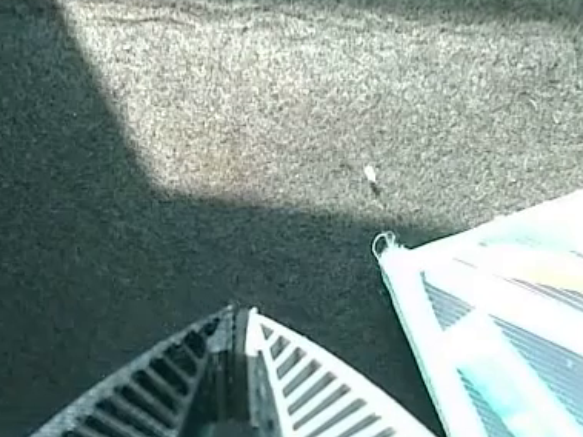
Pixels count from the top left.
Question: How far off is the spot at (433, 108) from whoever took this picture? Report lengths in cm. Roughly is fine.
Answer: 26 centimeters

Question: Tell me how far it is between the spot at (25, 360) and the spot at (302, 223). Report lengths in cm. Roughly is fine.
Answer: 11 centimeters

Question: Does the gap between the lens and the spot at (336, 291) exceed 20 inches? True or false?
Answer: False

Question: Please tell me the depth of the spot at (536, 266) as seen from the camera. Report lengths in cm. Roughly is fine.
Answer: 25 centimeters

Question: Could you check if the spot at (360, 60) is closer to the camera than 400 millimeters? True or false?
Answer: True

